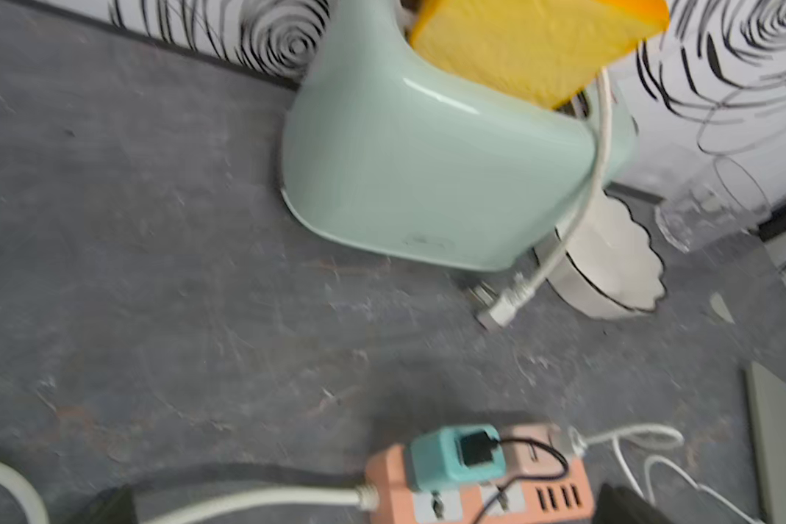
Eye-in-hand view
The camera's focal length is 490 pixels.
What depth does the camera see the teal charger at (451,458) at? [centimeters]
~26.1 centimeters.

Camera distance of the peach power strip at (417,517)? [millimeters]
~287 millimeters.

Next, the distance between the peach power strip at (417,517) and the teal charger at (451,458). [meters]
~0.052 meters.

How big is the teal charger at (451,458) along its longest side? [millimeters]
~55 millimeters.

